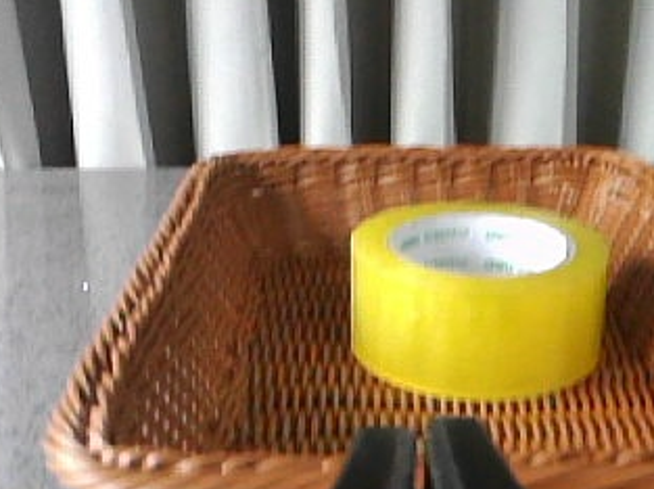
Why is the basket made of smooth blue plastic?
The basket isn't smooth blue plastic; it's brown and woven.
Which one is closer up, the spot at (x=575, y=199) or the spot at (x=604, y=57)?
Between the spot at (x=575, y=199) and the spot at (x=604, y=57), the lens is nearest to the spot at (x=575, y=199).
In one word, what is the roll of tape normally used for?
Sealing
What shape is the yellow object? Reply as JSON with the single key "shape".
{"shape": "ring"}
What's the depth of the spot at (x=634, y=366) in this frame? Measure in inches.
From the lens, the spot at (x=634, y=366) is about 17.3 in away.
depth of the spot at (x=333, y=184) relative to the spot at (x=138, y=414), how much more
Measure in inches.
The spot at (x=333, y=184) sits deeper in the scene than the spot at (x=138, y=414), by 9.2 in.
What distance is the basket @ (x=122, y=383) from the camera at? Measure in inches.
The range from the camera to the basket @ (x=122, y=383) is 12.7 in.
